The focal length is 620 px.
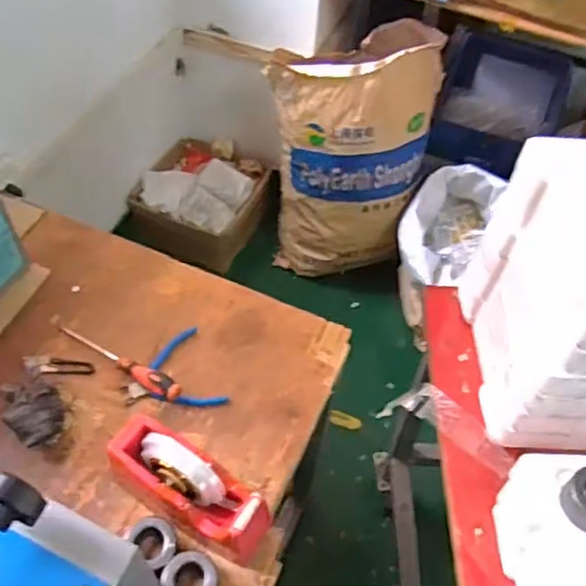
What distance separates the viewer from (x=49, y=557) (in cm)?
54.3

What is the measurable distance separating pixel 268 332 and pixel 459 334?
286 millimetres

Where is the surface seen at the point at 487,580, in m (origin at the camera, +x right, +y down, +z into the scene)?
(0.225, 0.333, 0.718)

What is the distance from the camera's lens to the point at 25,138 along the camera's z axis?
1304mm

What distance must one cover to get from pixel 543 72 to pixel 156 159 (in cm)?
145.5

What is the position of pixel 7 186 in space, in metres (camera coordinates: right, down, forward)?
(-0.556, -0.206, 1.208)

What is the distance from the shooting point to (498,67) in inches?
91.00

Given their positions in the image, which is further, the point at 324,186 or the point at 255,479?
the point at 324,186

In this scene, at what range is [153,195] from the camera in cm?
172.5

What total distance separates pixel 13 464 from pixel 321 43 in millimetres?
1211

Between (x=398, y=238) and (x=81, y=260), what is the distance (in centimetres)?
86.8

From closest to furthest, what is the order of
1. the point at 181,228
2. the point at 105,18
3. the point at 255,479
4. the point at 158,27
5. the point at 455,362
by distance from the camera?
the point at 255,479
the point at 455,362
the point at 105,18
the point at 158,27
the point at 181,228

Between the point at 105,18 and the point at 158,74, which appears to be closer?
the point at 105,18

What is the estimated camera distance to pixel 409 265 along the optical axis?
1544 mm

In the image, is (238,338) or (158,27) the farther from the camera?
(158,27)

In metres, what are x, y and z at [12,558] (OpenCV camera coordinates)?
(-0.238, 0.225, 0.525)

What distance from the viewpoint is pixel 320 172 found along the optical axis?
153.9 cm

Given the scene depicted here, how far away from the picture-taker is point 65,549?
552 millimetres

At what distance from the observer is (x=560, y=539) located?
661 millimetres

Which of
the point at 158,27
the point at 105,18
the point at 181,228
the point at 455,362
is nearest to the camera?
the point at 455,362

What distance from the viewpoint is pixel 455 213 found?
5.553 feet

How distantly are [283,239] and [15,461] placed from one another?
1109mm

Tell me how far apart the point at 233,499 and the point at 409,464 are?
2.122 feet
